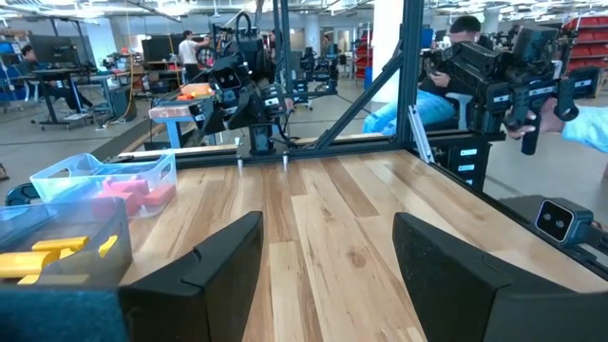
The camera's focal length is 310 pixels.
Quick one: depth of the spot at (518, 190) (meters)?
2.699 m
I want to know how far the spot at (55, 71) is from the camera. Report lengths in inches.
160.2 in
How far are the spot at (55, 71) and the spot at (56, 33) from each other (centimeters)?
53.9 cm
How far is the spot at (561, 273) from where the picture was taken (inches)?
13.7 in
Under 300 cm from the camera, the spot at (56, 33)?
no
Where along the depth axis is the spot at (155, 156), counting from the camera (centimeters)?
77.7 cm
